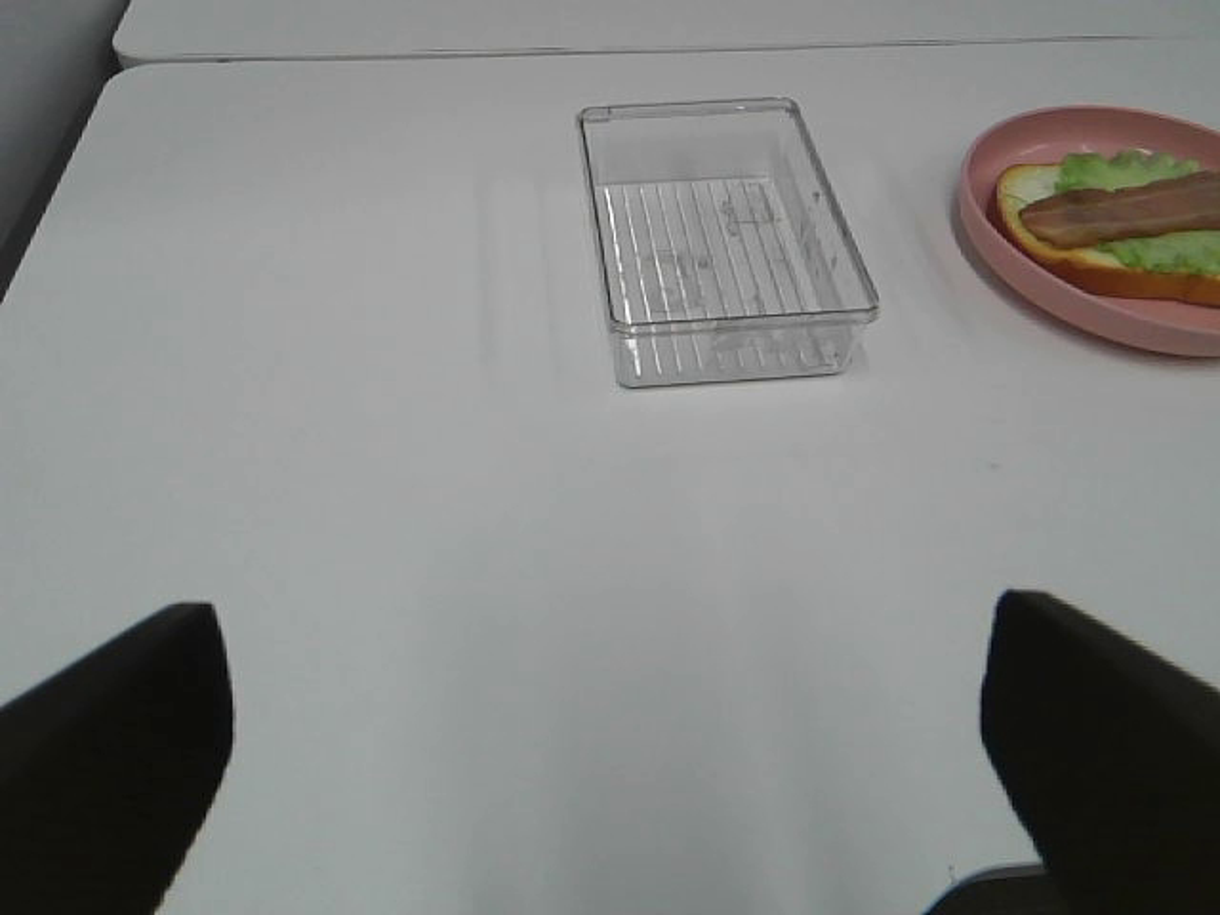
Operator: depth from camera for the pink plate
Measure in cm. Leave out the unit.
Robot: 61.0
